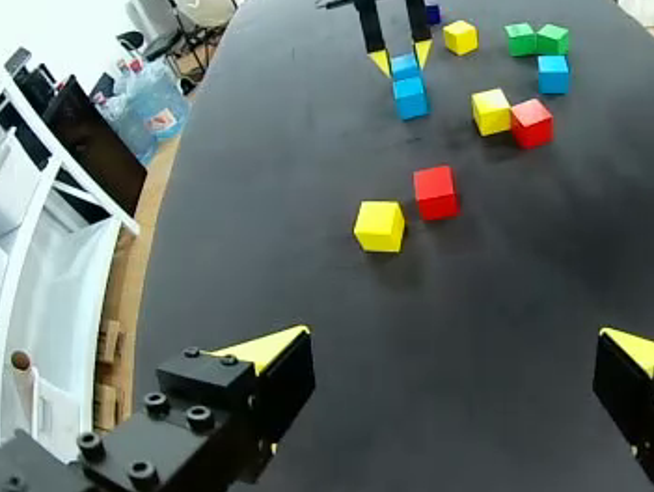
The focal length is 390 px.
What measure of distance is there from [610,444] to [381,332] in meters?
0.183

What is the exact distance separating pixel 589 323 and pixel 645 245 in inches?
3.27

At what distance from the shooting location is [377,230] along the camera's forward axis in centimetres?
30.1

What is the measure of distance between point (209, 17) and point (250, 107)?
6.171 ft

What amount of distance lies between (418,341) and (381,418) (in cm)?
6.3

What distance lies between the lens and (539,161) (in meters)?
0.306

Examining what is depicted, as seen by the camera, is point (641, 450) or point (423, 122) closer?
point (641, 450)

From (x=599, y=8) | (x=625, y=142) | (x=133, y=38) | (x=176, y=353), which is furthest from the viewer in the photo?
(x=133, y=38)

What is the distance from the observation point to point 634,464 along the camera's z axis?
0.544 ft

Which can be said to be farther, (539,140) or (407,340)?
(539,140)

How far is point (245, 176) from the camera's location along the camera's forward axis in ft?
1.458

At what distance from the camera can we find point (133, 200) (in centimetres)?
194.2

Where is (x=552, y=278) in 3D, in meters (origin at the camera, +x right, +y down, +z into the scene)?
(0.162, 0.028, 0.253)

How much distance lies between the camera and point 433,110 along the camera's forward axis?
1.271 ft

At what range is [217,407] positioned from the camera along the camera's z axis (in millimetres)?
78

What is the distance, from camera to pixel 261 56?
60.2cm

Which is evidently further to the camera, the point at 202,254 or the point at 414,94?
the point at 202,254

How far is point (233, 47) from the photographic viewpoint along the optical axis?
67.1cm

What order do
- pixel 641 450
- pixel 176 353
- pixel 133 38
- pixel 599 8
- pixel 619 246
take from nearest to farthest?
pixel 641 450
pixel 619 246
pixel 176 353
pixel 599 8
pixel 133 38

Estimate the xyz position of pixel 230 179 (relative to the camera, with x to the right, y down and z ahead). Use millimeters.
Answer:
(-117, -73, 452)

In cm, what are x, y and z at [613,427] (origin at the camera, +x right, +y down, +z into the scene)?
(17.0, 12.8, 18.5)

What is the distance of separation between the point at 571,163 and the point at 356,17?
44.3 cm

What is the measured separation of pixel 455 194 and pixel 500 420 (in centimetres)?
17.5
